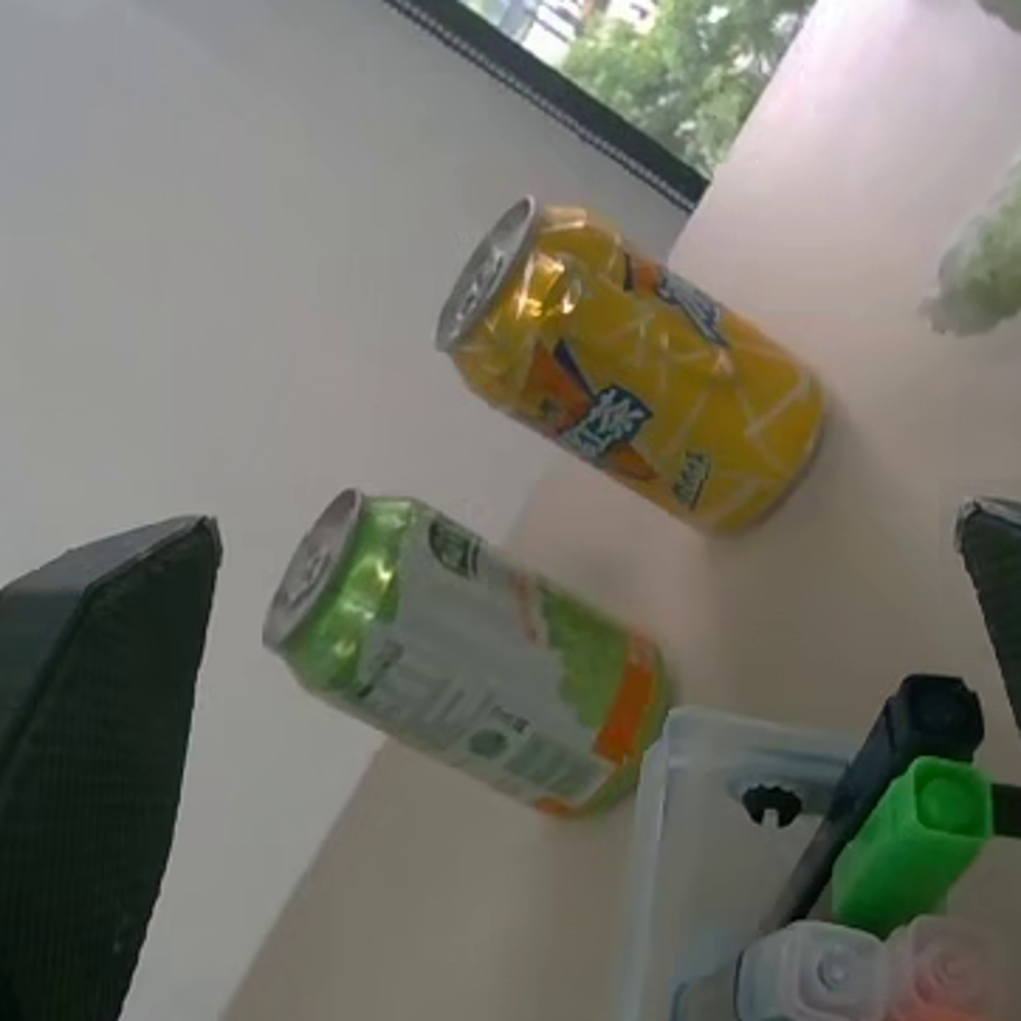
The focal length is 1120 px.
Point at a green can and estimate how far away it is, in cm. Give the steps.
Pixel: (404, 619)
Edge pixels: (420, 746), (517, 571)
Size in the image = sqrt((517 - 420)^2 + (746 - 571)^2) = 200 px
Real size: about 5.3 cm
Distance = focal length * real size / size in the image = 1120 * 5.3 / 200 = 29.7 cm
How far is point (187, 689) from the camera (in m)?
0.094
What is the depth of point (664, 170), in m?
0.760
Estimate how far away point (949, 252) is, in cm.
26.8
